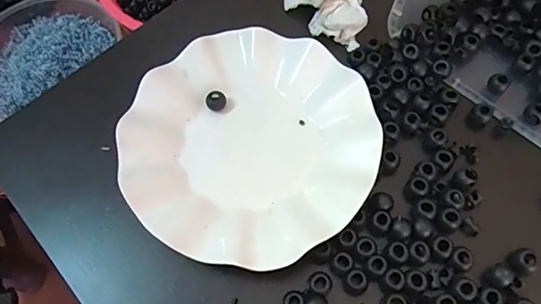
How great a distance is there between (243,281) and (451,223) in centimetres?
14.2

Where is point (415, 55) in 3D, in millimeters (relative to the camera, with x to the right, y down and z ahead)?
(113, -75, 335)

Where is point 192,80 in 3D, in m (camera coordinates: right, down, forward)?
(-0.062, -0.057, 0.343)

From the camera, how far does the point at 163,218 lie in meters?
0.293

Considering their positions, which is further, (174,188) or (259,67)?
(259,67)

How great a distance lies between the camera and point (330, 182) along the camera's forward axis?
11.66 inches

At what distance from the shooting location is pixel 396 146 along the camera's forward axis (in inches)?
12.93

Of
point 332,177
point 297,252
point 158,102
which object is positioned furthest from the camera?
point 158,102

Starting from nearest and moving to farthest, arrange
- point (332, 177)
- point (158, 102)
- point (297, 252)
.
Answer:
point (297, 252), point (332, 177), point (158, 102)

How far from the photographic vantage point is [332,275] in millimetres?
283

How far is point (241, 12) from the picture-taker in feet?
1.374

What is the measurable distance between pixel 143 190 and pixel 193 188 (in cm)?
3.5

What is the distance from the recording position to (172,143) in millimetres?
324

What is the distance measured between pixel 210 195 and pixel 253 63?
11.3 centimetres

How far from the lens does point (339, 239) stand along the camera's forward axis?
277mm

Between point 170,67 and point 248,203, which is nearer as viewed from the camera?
point 248,203

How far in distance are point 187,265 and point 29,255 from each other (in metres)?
0.912

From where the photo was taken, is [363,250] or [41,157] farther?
[41,157]

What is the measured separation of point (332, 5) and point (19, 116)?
0.910ft

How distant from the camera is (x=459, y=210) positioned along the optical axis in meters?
0.288

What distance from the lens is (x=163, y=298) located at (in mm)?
284

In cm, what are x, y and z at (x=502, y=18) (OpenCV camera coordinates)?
(18.9, -10.9, 35.0)

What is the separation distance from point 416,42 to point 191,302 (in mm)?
252
